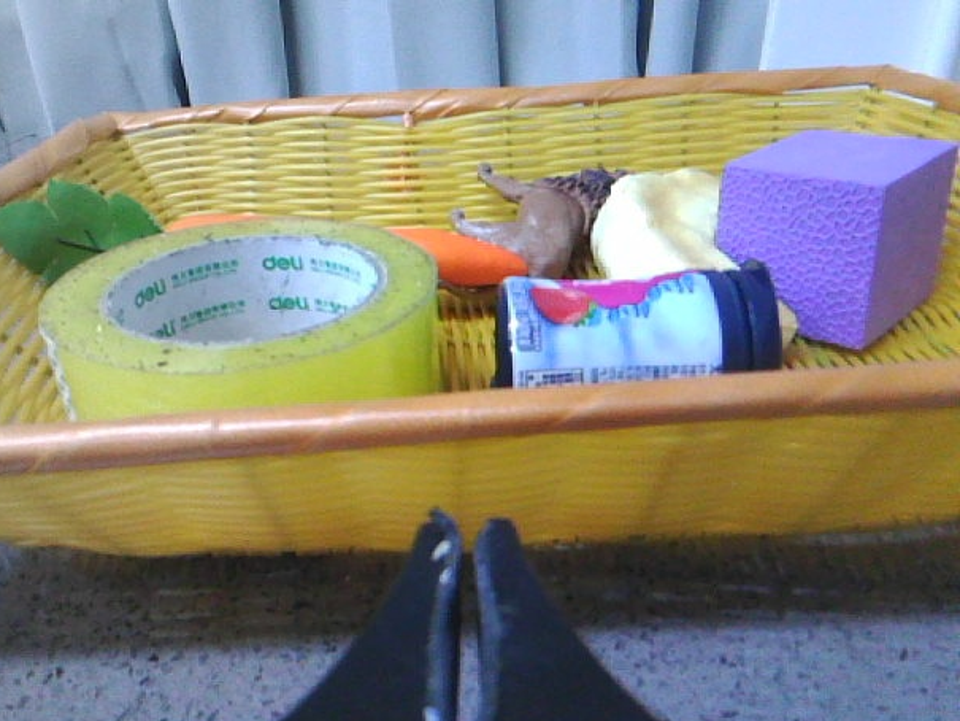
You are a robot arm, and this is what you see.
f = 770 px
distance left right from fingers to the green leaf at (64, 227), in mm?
145 mm to the left
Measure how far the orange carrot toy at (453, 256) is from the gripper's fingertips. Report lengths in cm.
Approximately 20.5 cm
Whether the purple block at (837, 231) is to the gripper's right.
Yes
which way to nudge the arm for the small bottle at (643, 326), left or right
Right
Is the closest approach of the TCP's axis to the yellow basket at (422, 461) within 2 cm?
Yes
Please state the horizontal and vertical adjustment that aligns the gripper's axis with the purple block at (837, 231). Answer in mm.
130 mm to the right / 20 mm up
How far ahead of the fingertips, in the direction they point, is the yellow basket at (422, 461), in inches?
Approximately 1.6 in
